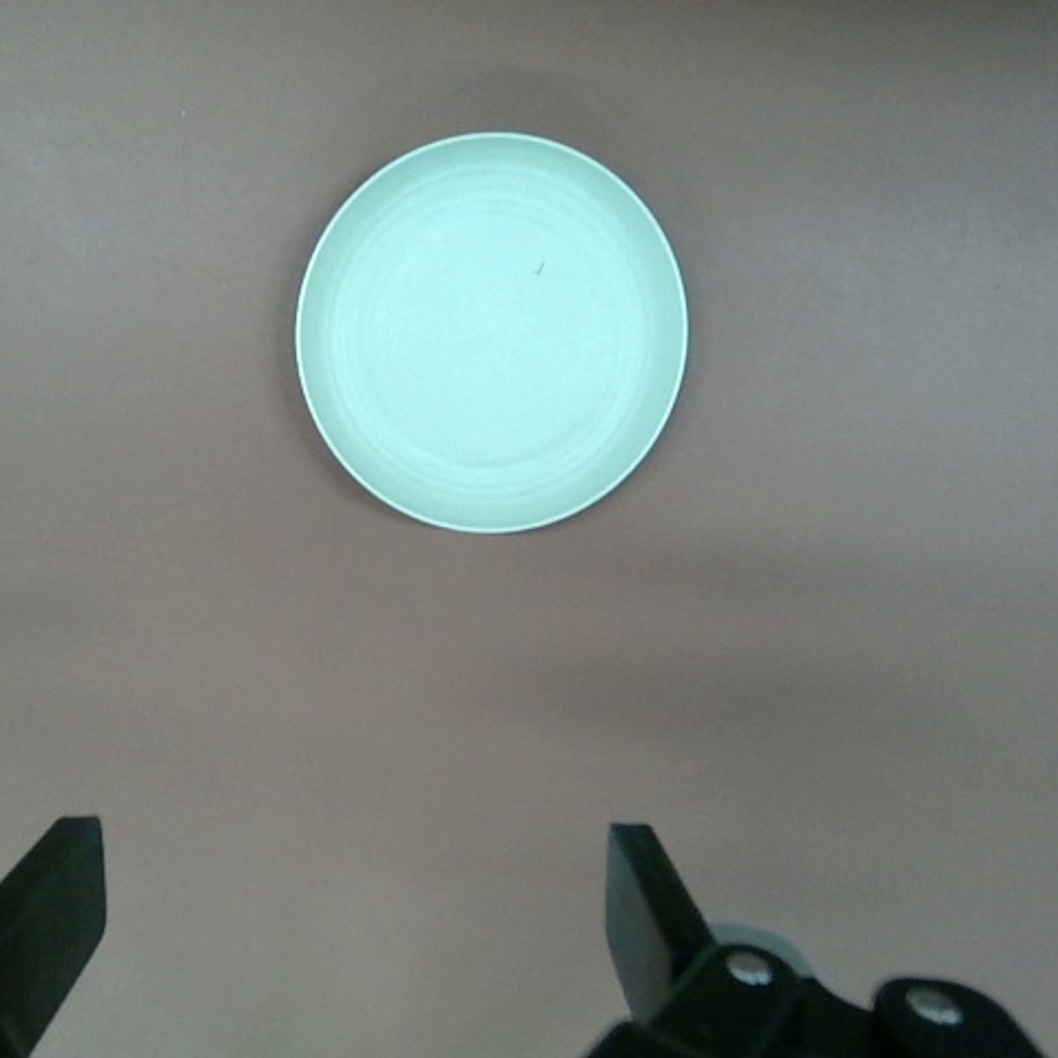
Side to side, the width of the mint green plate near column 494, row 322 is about 22.6 centimeters.
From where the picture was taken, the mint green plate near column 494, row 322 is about 50.9 centimeters away.
